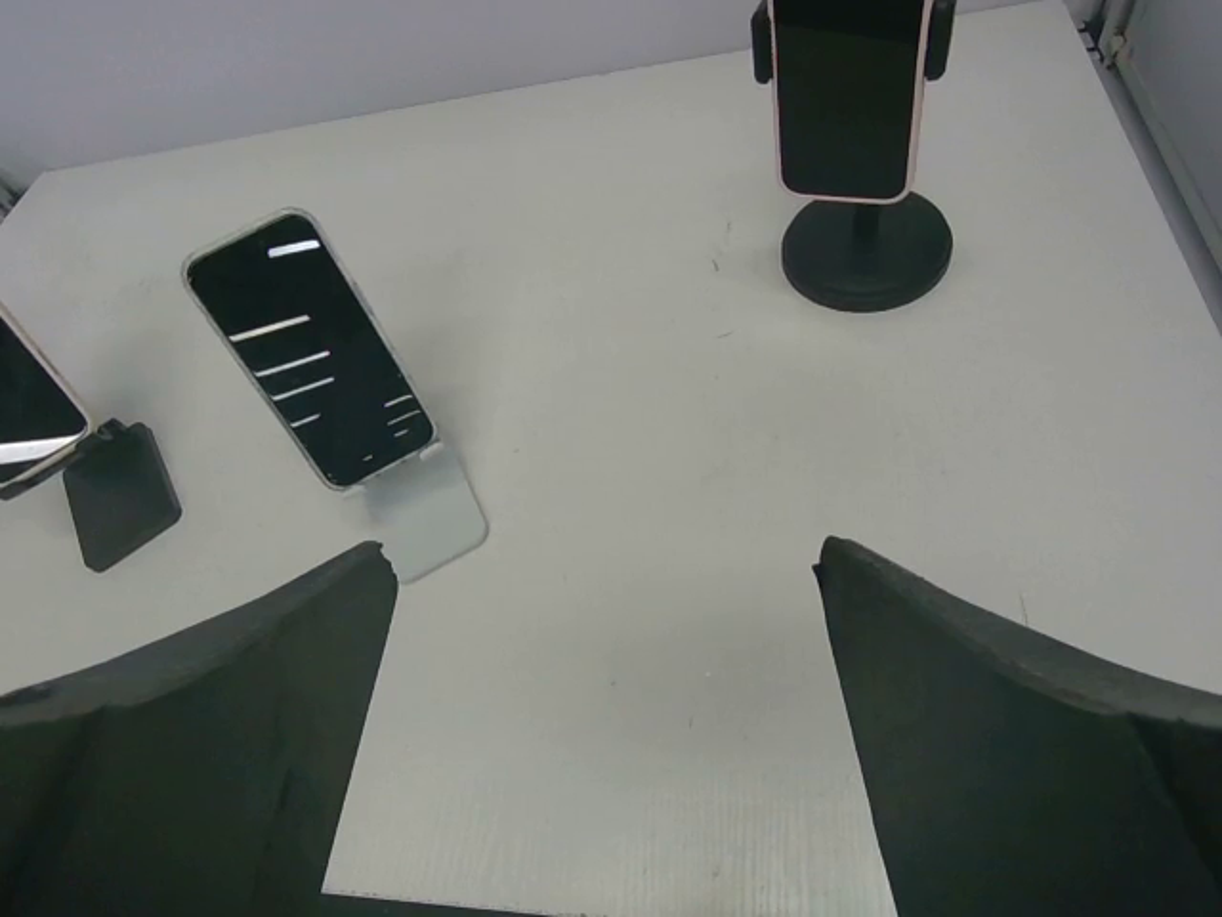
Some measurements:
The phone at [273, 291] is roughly 0.07 meters across.
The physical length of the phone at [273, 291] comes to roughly 0.14 meters.
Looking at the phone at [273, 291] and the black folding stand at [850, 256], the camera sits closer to the phone.
